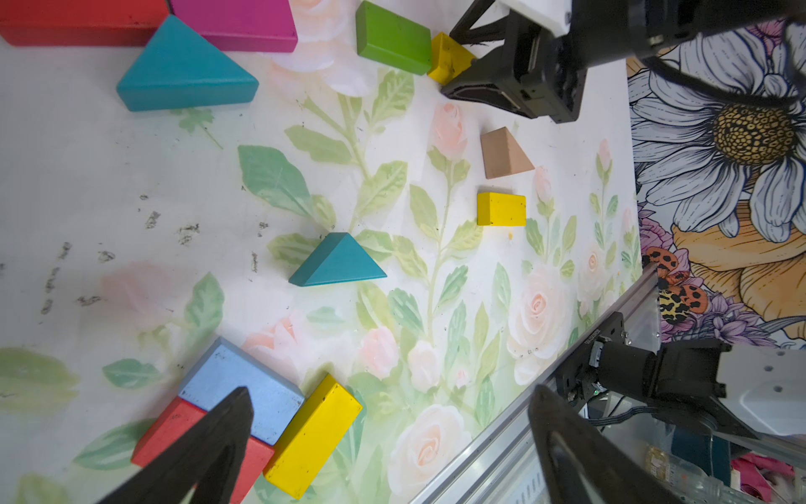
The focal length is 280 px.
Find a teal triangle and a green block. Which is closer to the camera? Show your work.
Teal triangle: pixel (340, 261), depth ≈ 17.1 cm
Green block: pixel (393, 40), depth ≈ 21.0 cm
Comparison: 17.1 < 21.0
Closer to the camera: teal triangle
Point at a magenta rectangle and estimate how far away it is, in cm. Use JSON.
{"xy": [239, 25], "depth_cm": 15.4}
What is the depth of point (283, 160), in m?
0.18
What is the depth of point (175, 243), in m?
0.15
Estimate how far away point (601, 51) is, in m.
0.17
